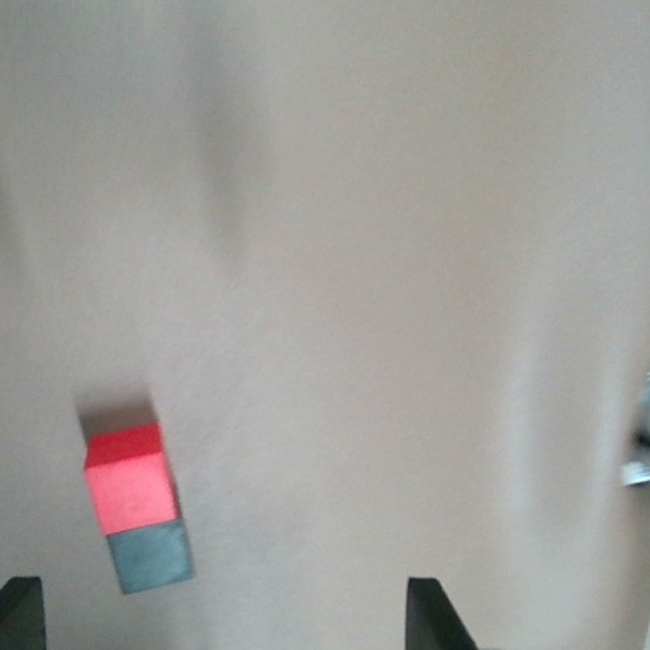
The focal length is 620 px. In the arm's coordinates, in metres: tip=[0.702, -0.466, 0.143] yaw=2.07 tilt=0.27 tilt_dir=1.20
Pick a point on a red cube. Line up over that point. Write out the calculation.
Red cube: at (129, 478)
Going straight down, the gripper lands at: (188, 428)
Gap right in the picture ≈ -0.027 m
Gap up in the picture ≈ -0.004 m
Picture right, in the arm's axes = (cos(yaw), sin(yaw)) = (cos(2.07), sin(2.07)) = (-0.479, 0.878)
Picture up, in the arm's axes = (-sin(yaw), cos(yaw)) = (-0.878, -0.479)
Move = gap right × picture right + gap up × picture up = -0.027 × (-0.479, 0.878) + (-0.004) × (-0.878, -0.479) = (0.016, -0.022) m
Target = tip + move = (0.702, -0.466) + (0.016, -0.022) = (0.718, -0.488) m
Length of the move = √(0.016² + (-0.022)²) = 0.027 m
Lined up before the move (within 0.02 m)? 0.027 ≥ 0.02, so no
